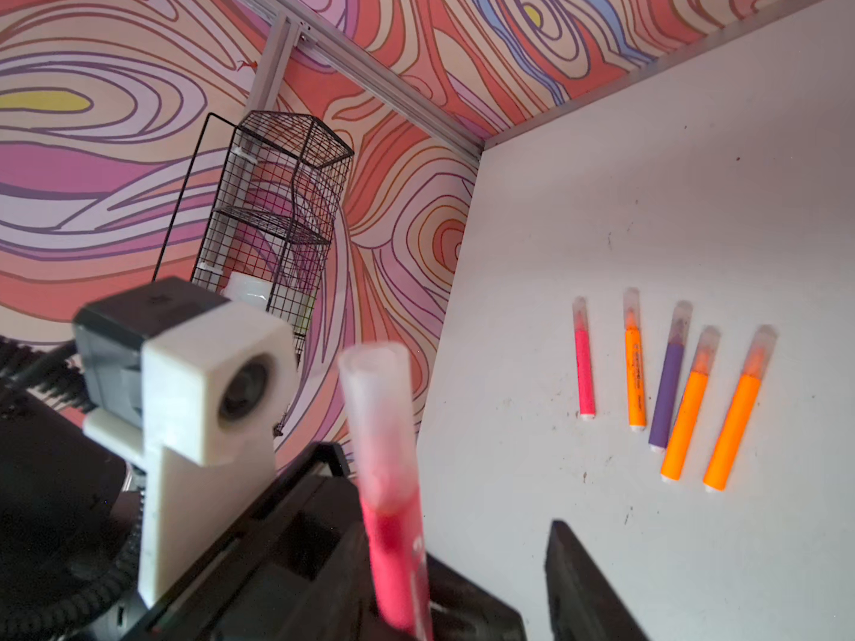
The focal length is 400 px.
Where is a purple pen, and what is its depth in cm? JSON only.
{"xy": [681, 319], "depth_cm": 39.9}
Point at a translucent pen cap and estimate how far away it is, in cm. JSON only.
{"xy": [372, 364], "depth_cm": 8.7}
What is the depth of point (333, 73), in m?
0.658
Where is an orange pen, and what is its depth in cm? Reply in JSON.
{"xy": [760, 349], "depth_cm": 34.0}
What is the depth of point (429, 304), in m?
0.779
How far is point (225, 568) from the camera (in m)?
0.127
